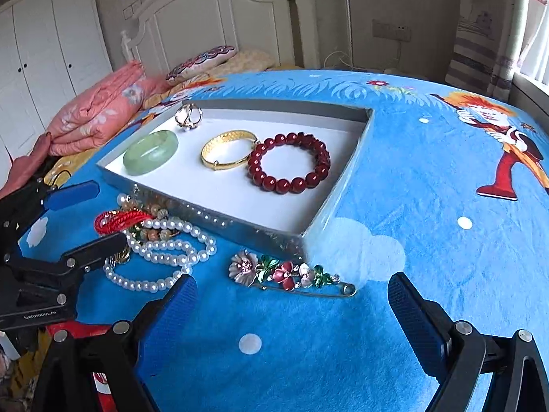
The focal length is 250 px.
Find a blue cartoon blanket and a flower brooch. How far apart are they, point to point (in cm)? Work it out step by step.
Blue cartoon blanket: pixel (460, 196), depth ≈ 17.3 cm
Flower brooch: pixel (265, 273), depth ≈ 14.0 cm
Offset in the image plane ≈ 16.5 cm
Depth offset = 17.3 - 14.0 = 3.3 cm
Straight-line distance = sqrt(offset in the image plane^2 + depth offset^2) = sqrt(16.5^2 + 3.3^2) = 16.8 cm
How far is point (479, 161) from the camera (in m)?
0.20
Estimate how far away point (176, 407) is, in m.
0.09
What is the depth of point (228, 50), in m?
0.97
